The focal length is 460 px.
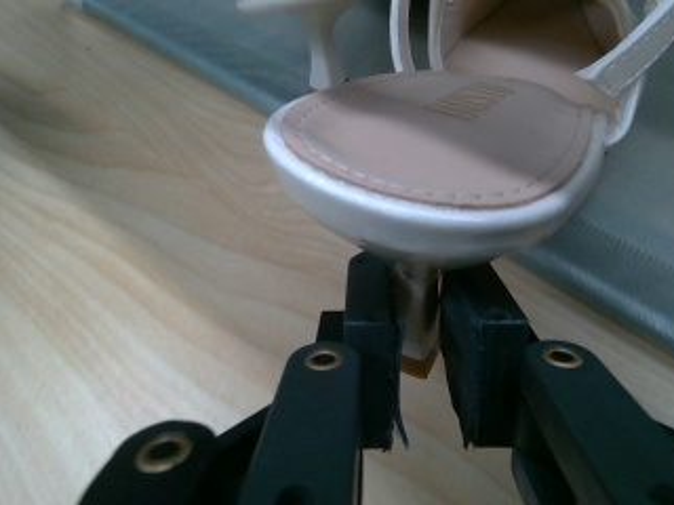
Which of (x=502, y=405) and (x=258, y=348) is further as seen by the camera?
(x=258, y=348)

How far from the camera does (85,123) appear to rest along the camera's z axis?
0.246 meters

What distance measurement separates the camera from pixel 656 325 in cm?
13.7

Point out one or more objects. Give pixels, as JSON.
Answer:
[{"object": "pale sandal", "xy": [441, 148]}]

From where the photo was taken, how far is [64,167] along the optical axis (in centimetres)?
23.2

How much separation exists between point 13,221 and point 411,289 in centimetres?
20.9

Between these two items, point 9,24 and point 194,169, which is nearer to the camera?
point 194,169

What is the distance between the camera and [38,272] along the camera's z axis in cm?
20.3

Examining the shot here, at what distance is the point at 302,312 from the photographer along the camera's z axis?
0.170 m

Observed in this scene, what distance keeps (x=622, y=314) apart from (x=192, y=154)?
0.626 feet

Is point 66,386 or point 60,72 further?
point 60,72

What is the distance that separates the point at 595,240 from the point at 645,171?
0.130ft

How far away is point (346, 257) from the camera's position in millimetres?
177

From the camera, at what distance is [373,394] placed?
73 mm

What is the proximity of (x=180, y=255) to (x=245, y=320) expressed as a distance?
0.142ft

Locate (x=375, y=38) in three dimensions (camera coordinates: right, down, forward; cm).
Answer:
(2.1, -11.1, 23.6)

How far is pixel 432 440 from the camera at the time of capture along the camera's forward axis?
0.139 m

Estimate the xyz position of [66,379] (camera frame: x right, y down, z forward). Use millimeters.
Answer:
(-98, 47, 175)
